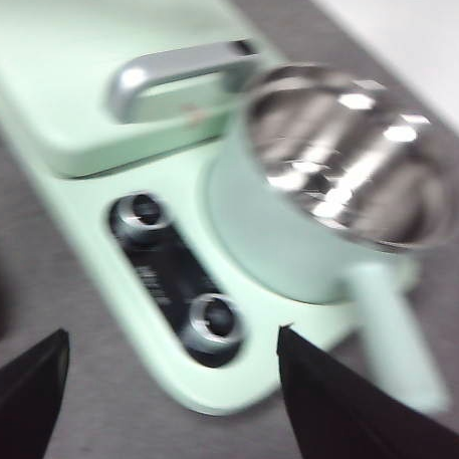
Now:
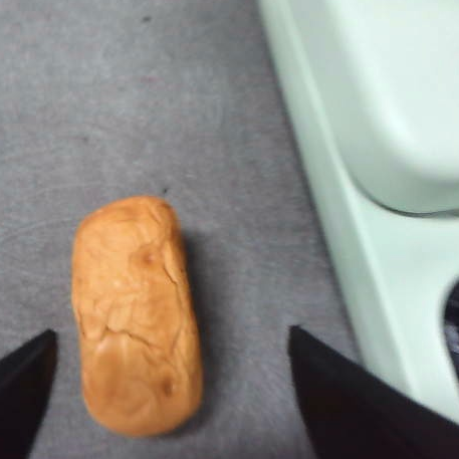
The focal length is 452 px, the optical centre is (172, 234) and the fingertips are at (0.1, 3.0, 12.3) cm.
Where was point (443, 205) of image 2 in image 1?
[98, 166]
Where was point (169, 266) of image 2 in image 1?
out of view
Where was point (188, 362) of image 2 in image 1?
out of view
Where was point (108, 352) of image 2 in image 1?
out of view
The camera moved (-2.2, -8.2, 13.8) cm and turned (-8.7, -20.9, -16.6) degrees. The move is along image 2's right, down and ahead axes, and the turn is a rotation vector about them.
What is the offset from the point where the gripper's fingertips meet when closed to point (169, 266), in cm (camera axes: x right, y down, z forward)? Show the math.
Same point in image 1: out of view, so can't triangulate
Estimated depth ≈ 16.9 cm
Right of the camera = (x - centre x) · depth / focal length = (169 - 172) · 16.9 / 452 = -0.1 cm
Down from the camera = (y - centre y) · depth / focal length = (266 - 234) · 16.9 / 452 = 1.2 cm
Offset = (right, down, depth) - fingertips = (-0.1, 1.2, 16.9) - (0.1, 3.0, 12.3) = (-0.2, -1.8, 4.6) cm
Between the fingers? no
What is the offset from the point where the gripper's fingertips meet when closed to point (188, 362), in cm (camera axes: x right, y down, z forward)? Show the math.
Same point in image 1: out of view, so can't triangulate
Estimated depth ≈ 16.2 cm
Right of the camera = (x - centre x) · depth / focal length = (188 - 172) · 16.2 / 452 = 0.6 cm
Down from the camera = (y - centre y) · depth / focal length = (362 - 234) · 16.2 / 452 = 4.6 cm
Offset = (right, down, depth) - fingertips = (0.6, 4.6, 16.2) - (0.1, 3.0, 12.3) = (0.5, 1.6, 3.9) cm
Between the fingers? no
